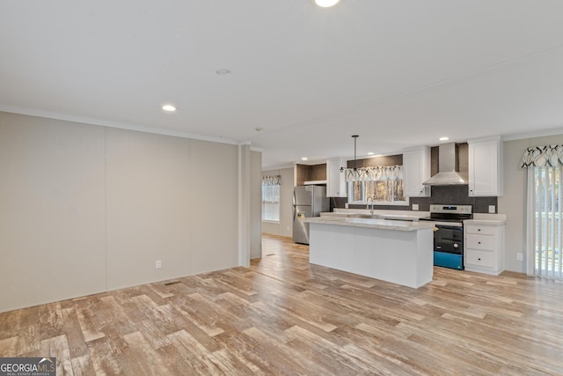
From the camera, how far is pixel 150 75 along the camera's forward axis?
2.51 meters

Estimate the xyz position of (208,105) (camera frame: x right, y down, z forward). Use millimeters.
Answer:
(-845, -951, 3328)

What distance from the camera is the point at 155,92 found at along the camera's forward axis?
2904 mm

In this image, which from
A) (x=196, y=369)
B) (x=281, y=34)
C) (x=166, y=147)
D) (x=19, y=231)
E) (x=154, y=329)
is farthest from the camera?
(x=166, y=147)

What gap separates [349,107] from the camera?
344 cm

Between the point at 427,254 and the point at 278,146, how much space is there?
3.37 meters

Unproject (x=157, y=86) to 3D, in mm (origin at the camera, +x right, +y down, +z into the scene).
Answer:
(-1183, -969, 2770)

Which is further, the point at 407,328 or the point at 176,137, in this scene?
the point at 176,137

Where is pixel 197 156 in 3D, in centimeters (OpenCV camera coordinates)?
(-144, -54, 495)

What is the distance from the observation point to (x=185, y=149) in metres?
4.80

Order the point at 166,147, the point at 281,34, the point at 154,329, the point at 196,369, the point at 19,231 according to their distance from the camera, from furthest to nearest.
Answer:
the point at 166,147
the point at 19,231
the point at 154,329
the point at 196,369
the point at 281,34

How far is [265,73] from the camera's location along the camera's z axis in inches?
98.0

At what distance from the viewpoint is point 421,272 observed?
4.25 meters

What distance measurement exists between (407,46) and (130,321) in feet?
11.8

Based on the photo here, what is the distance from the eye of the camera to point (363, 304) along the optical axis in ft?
11.7

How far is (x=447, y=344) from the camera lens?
8.50 feet

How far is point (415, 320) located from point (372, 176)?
4393mm

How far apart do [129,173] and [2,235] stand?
5.07ft

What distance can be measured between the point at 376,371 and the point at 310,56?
8.01 ft

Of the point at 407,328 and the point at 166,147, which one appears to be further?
the point at 166,147

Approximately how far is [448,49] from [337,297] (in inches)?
119

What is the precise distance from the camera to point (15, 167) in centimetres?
339

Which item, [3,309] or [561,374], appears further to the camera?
[3,309]
